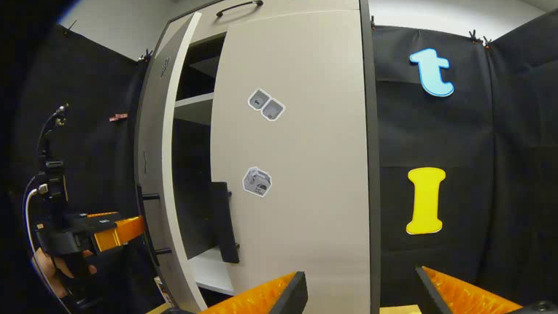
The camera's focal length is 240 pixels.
Query: Depth estimate for the spot at pixel x=398, y=288, please.
A: 77.2 cm
B: 169.3 cm
C: 371.1 cm
D: 35.2 cm
Result: A
Query: Depth estimate for the spot at pixel x=233, y=141, please.
A: 38.4 cm
B: 70.9 cm
C: 20.8 cm
Result: A
Query: Depth estimate for the spot at pixel x=230, y=255, please.
A: 35.6 cm
B: 20.6 cm
Result: A
